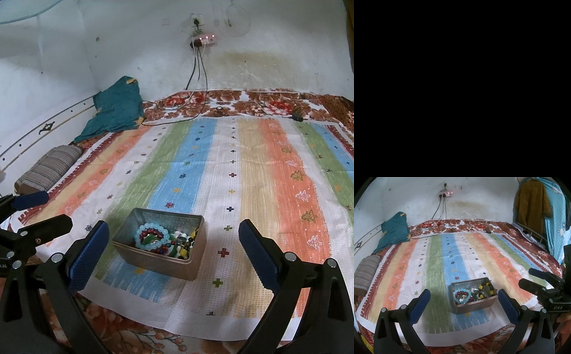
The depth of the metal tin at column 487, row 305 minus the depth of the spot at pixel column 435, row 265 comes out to -17.7 cm.
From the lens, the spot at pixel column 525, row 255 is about 61.5 cm away.
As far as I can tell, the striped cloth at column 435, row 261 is 45.8 cm from the camera.
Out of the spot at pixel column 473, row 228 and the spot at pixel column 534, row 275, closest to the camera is the spot at pixel column 534, row 275.
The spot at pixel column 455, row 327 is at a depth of 20.9 cm.
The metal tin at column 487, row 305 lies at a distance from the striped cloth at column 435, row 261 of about 35.5 cm.
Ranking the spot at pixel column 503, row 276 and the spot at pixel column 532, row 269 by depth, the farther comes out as the spot at pixel column 503, row 276.
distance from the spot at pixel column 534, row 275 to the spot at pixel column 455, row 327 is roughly 27.5 cm
